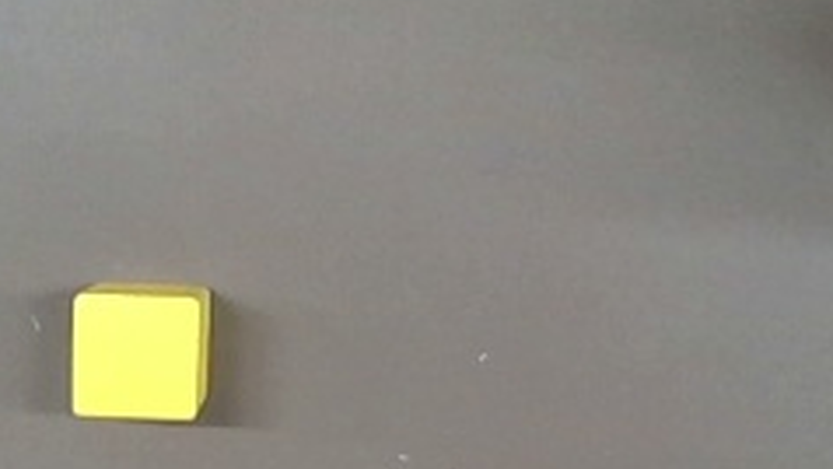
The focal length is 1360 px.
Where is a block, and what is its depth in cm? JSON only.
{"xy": [138, 334], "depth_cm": 53.0}
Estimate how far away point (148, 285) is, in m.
0.575
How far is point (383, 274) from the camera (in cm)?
57.5
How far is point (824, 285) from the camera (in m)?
0.572
